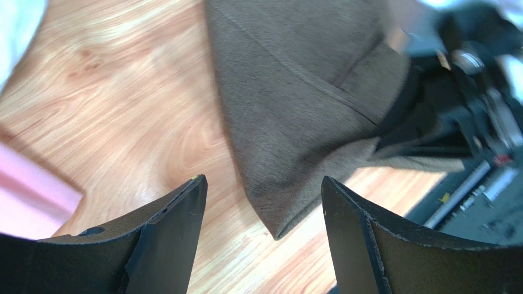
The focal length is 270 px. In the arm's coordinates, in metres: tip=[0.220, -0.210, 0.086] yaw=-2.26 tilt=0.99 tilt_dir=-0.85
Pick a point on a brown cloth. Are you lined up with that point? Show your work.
Brown cloth: pixel (311, 72)
Where the gripper would land, going straight down: (243, 180)
Error right in the picture: about 0.061 m
Error up in the picture: about 0.100 m
Picture right, in the arm's axes = (cos(yaw), sin(yaw)) = (cos(-2.26), sin(-2.26)) = (-0.636, -0.772)
Picture up, in the arm's axes = (-sin(yaw), cos(yaw)) = (0.772, -0.636)
Move = error right * picture right + error up * picture up = 0.061 * (-0.636, -0.772) + 0.100 * (0.772, -0.636) = (0.038, -0.111) m
Target = tip + move = (0.220, -0.210) + (0.038, -0.111) = (0.258, -0.321) m
Length of the move = sqrt(0.038^2 + (-0.111)^2) = 0.117 m
Lined up (within 0.02 m)? 0.117 >= 0.02, so no
